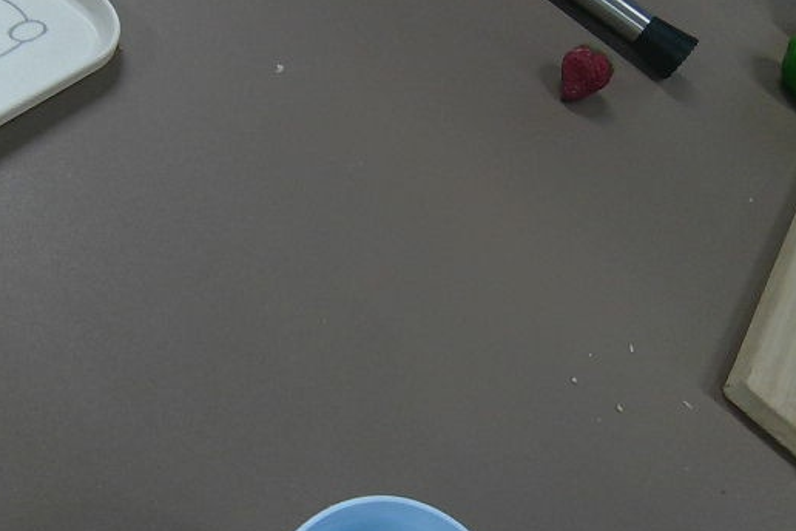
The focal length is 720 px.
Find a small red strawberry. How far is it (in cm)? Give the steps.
Position in the image: (586, 68)
Edge pixels: (562, 73), (611, 73)
Size in pixels = 611 - 562 = 49 px
Physical size ≈ 3.0 cm
Depth = focal length · physical size / size in pixels = 720 · 3.0 / 49 = 44.1 cm
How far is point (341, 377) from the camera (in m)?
0.310
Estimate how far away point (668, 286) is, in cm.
40.4
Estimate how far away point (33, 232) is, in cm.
29.7
